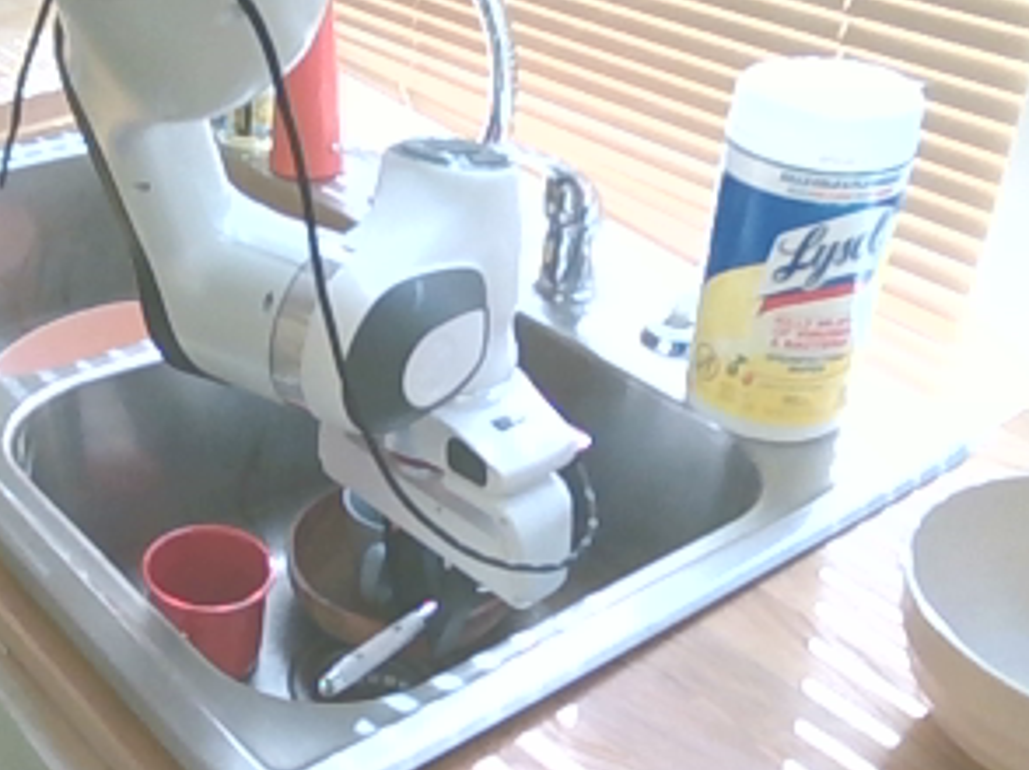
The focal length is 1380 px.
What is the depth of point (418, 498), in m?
0.848
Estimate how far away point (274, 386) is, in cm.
70.6
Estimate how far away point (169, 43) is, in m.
0.500
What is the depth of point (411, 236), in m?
0.688
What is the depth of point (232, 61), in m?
0.508
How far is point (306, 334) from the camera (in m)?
0.677
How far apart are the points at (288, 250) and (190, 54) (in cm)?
19.9
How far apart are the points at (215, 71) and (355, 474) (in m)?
0.412
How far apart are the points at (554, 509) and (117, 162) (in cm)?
31.2
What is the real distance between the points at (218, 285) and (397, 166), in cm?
11.0
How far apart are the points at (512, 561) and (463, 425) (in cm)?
8.3
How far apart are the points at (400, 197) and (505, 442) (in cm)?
15.1
